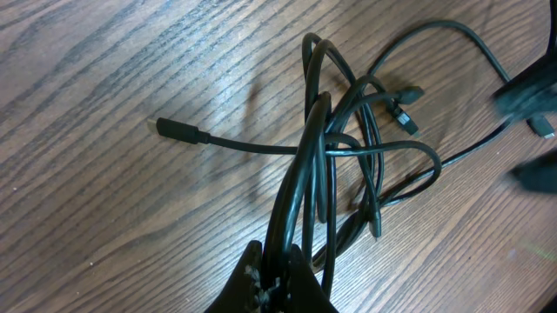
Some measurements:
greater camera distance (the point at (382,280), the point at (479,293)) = the point at (479,293)
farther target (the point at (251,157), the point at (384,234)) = the point at (384,234)
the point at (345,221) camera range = 224 mm
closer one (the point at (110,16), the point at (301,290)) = the point at (301,290)
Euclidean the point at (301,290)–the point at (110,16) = 170 mm
